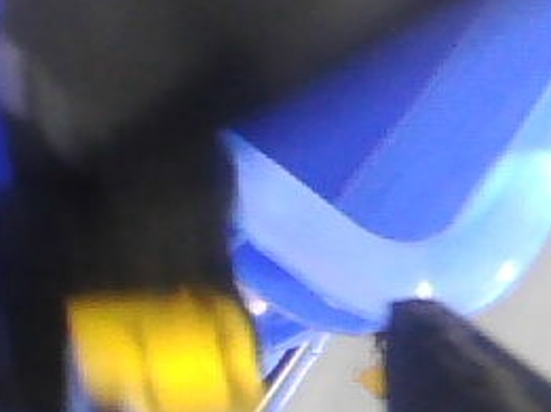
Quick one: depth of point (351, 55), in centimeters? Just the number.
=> 10.1
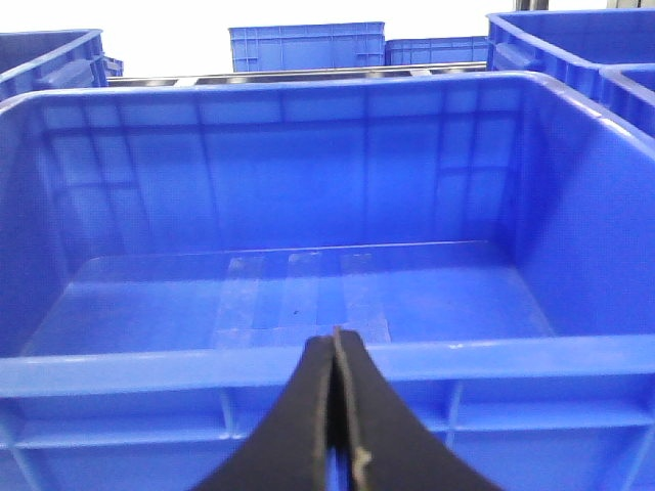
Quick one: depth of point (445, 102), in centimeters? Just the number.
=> 40.3
